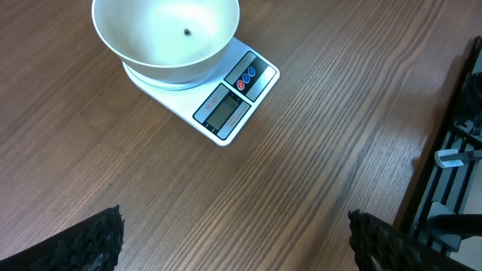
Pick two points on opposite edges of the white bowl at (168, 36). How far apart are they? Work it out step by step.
Physical span ≈ 14.3 cm
Edge pixels: (103, 41), (228, 41)
Span in pixels = 228 - 103 = 125 px
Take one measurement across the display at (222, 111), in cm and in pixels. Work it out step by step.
Physical span ≈ 5.1 cm
Edge pixels: (211, 126), (233, 98)
Span in pixels = √((233 - 211)² + (126 - 98)²) = 36 px
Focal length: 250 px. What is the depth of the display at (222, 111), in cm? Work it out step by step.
Depth = focal length · physical span / span in pixels = 250 · 5.1 / 36 = 35.4 cm
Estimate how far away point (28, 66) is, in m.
0.35
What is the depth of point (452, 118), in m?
0.39
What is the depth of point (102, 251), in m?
0.08
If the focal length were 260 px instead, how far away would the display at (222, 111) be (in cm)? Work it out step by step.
Depth = focal length · physical span / span in pixels = 260 · 5.1 / 36 = 36.8 cm
